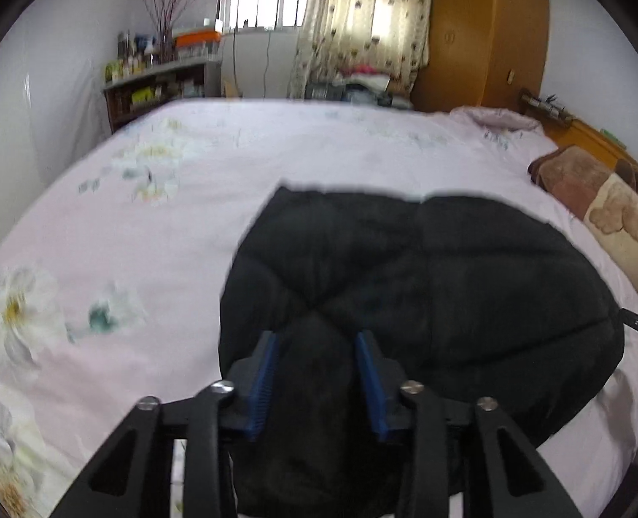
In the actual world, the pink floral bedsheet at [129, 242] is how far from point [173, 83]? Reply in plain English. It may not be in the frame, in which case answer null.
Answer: About 160.9 cm, straight-line.
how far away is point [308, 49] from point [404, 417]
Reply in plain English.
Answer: Close to 189.3 cm.
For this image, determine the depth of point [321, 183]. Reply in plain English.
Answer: It's 39.0 cm away.
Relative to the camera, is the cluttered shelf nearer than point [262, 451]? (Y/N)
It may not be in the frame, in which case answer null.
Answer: N
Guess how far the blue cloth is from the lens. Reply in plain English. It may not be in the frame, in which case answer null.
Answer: null
